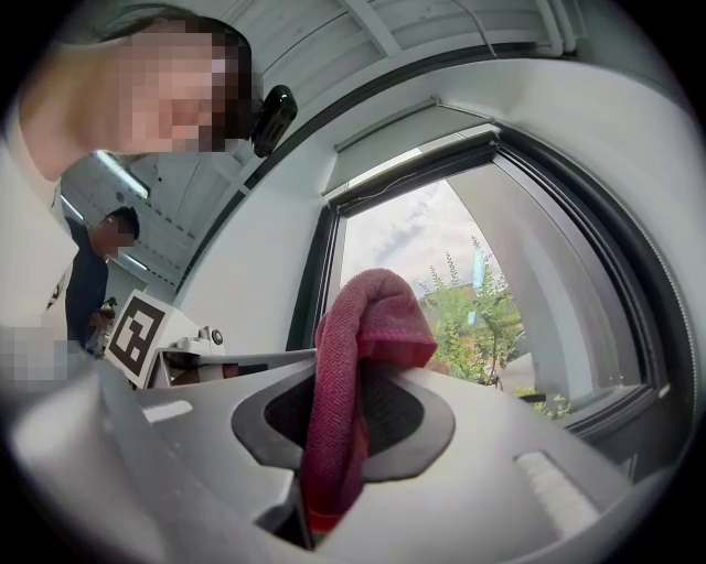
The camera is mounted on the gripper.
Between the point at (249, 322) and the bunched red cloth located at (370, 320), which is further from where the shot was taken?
The point at (249, 322) is deeper.
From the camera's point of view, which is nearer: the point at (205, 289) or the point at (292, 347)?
The point at (205, 289) is closest.
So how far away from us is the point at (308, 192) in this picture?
The depth is 59.1 cm.
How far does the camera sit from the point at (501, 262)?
Looks like 89.8 cm.
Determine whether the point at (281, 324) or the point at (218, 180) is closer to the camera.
Pretty sure it's the point at (281, 324).
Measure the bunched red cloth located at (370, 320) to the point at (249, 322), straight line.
Looks like 30.7 cm.
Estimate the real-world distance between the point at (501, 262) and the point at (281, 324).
I'd say 129.7 cm.
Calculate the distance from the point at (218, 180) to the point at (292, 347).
Roughly 215.5 cm.
